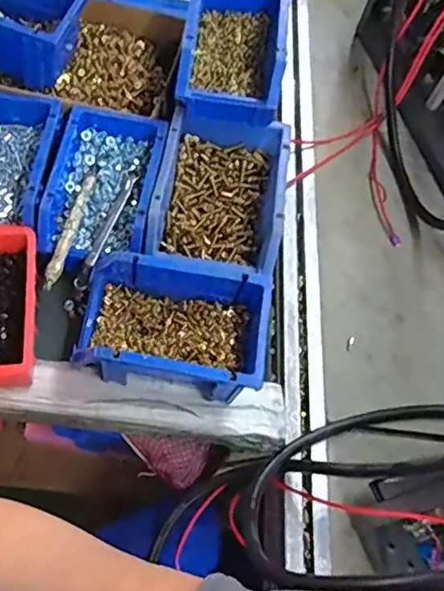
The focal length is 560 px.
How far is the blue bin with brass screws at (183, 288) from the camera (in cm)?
49.8
